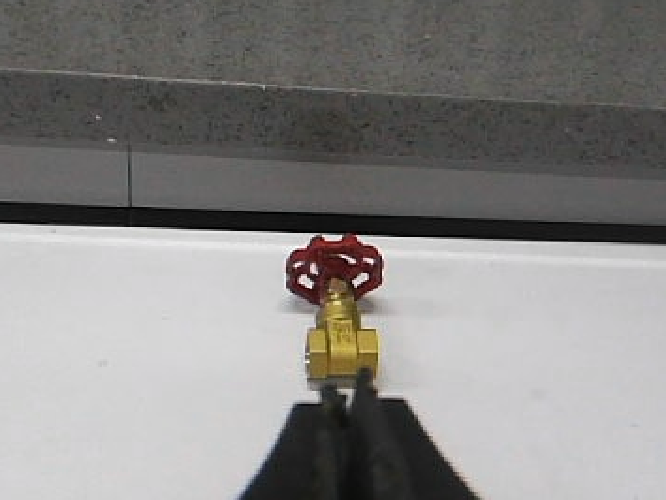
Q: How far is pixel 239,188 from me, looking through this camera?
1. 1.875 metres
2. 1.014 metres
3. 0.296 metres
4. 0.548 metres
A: 4
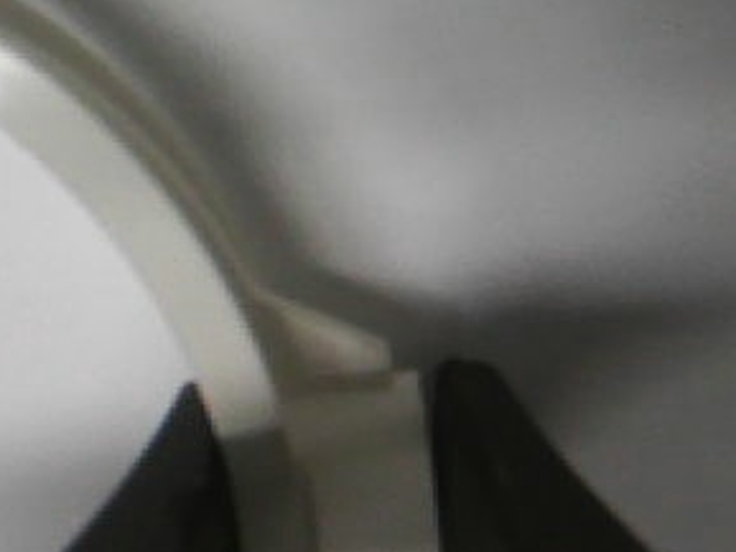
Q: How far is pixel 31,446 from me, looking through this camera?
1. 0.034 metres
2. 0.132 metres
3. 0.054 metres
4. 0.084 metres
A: 2
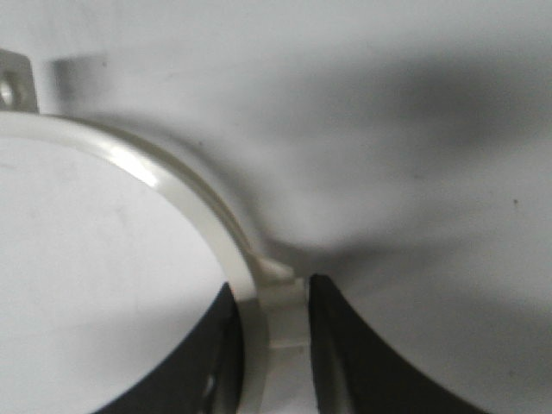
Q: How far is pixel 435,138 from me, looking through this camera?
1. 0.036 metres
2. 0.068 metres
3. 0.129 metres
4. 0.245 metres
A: 3
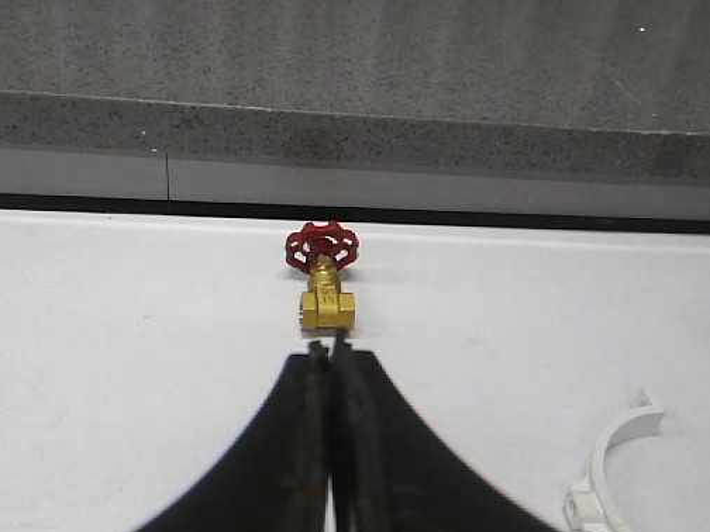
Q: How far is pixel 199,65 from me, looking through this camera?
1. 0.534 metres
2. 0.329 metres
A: 1
